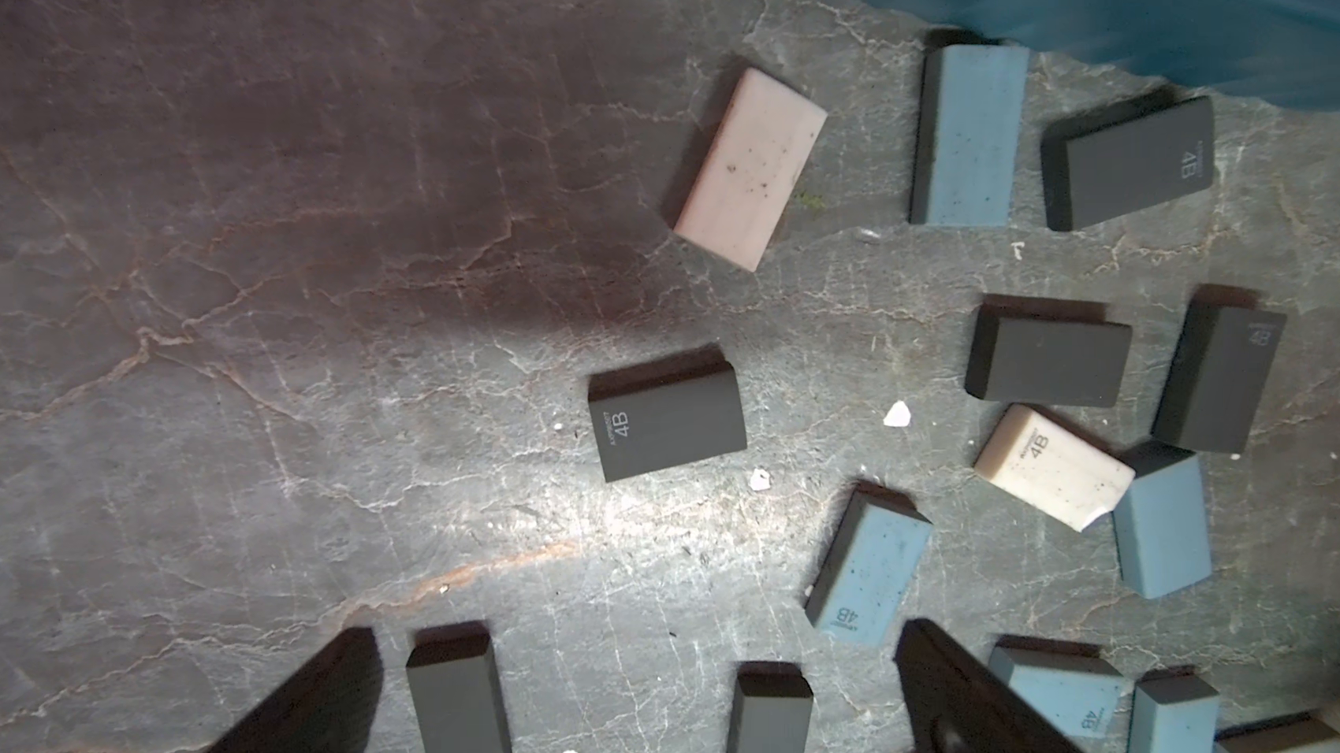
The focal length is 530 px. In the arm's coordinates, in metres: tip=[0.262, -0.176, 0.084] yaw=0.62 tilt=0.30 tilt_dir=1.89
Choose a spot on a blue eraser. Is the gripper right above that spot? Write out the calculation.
Blue eraser: pixel (977, 75)
Spot straight below the gripper: (618, 487)
Gap right in the image ≈ 0.098 m
Gap up in the image ≈ 0.108 m
Image right, in the arm's axes = (cos(yaw), sin(yaw)) = (cos(0.62), sin(0.62)) = (0.814, 0.581)
Image up, in the arm's axes = (-sin(yaw), cos(yaw)) = (-0.581, 0.814)
Move = gap right × image right + gap up × image up = 0.098 × (0.814, 0.581) + 0.108 × (-0.581, 0.814) = (0.017, 0.145) m
Target = tip + move = (0.262, -0.176) + (0.017, 0.145) = (0.279, -0.031) m
Distance to move = √(0.017² + 0.145²) = 0.146 m
Lined up (within 0.02 m)? 0.146 ≥ 0.02, so no
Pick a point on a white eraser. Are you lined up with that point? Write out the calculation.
White eraser: pixel (1040, 462)
Spot straight below the gripper: (618, 487)
Gap right in the image ≈ 0.134 m
Gap up in the image ≈ 0.002 m
Image right, in the arm's axes = (cos(yaw), sin(yaw)) = (cos(0.62), sin(0.62)) = (0.814, 0.581)
Image up, in the arm's axes = (-sin(yaw), cos(yaw)) = (-0.581, 0.814)
Move = gap right × image right + gap up × image up = 0.134 × (0.814, 0.581) + 0.002 × (-0.581, 0.814) = (0.108, 0.079) m
Target = tip + move = (0.262, -0.176) + (0.108, 0.079) = (0.370, -0.097) m
Distance to move = √(0.108² + 0.079²) = 0.134 m
Lined up (within 0.02 m)? 0.134 ≥ 0.02, so no
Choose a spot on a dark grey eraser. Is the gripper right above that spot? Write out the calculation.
Dark grey eraser: pixel (772, 699)
Spot straight below the gripper: (618, 487)
Gap right in the image ≈ 0.051 m
Gap up in the image ≈ -0.073 m
Image right, in the arm's axes = (cos(yaw), sin(yaw)) = (cos(0.62), sin(0.62)) = (0.814, 0.581)
Image up, in the arm's axes = (-sin(yaw), cos(yaw)) = (-0.581, 0.814)
Move = gap right × image right + gap up × image up = 0.051 × (0.814, 0.581) + (-0.073) × (-0.581, 0.814) = (0.084, -0.030) m
Target = tip + move = (0.262, -0.176) + (0.084, -0.030) = (0.346, -0.206) m
Distance to move = √(0.084² + (-0.030)²) = 0.089 m
Lined up (within 0.02 m)? 0.089 ≥ 0.02, so no
